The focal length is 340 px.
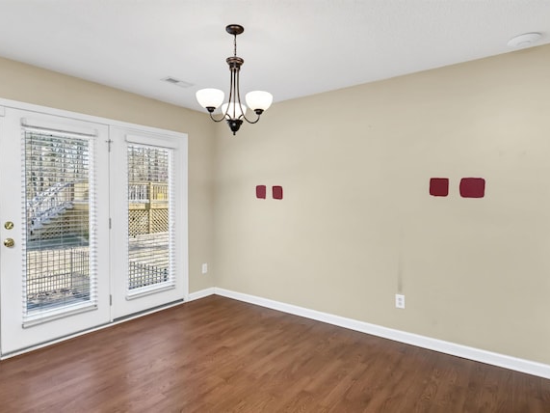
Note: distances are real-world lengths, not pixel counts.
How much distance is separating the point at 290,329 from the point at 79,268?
2217 millimetres

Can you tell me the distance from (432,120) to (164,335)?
326 centimetres

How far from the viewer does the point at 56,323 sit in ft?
10.3

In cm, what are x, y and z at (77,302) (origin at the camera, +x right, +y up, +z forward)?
(-196, -95, 331)

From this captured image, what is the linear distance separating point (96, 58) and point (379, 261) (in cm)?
315

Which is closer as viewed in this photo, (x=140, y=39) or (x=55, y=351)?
(x=140, y=39)

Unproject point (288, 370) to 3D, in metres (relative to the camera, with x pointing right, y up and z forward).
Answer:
(0.11, -1.32, 2.72)

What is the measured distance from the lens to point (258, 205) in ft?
14.1

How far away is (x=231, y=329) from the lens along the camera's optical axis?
3.51m

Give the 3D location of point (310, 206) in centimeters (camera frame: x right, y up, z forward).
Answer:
(40, -1, 384)

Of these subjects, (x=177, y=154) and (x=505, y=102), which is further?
(x=177, y=154)

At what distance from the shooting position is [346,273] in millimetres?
3584

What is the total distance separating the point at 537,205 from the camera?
264cm

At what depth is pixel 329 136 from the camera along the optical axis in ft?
12.1

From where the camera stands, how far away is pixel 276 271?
163 inches

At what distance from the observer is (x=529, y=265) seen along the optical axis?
2679 millimetres

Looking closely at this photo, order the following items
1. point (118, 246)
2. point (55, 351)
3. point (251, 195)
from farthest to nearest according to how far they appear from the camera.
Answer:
point (251, 195) > point (118, 246) > point (55, 351)

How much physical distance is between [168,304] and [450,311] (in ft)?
10.2

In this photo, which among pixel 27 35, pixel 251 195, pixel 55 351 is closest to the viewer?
pixel 27 35

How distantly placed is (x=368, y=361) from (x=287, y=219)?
5.78ft

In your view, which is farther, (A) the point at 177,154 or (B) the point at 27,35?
(A) the point at 177,154

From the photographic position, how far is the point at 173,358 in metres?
2.86

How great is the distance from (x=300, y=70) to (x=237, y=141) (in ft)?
5.30
